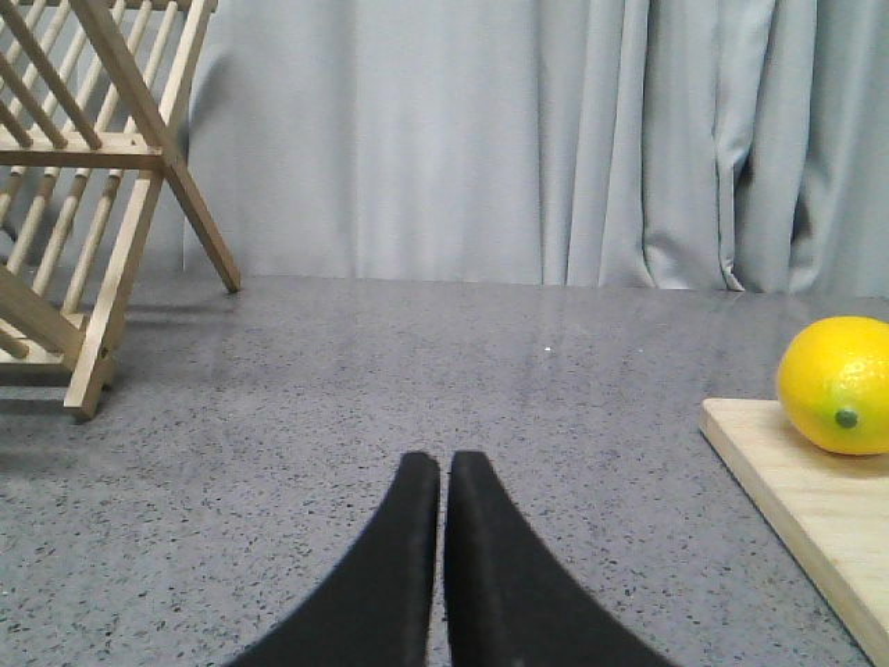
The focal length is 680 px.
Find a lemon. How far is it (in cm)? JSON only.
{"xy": [831, 378], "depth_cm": 31.1}
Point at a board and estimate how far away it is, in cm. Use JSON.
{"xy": [823, 499], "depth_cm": 29.7}
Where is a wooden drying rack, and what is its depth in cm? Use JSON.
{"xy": [53, 334], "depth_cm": 36.9}
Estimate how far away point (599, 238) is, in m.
0.694
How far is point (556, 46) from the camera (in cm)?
65.8
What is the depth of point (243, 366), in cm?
47.4
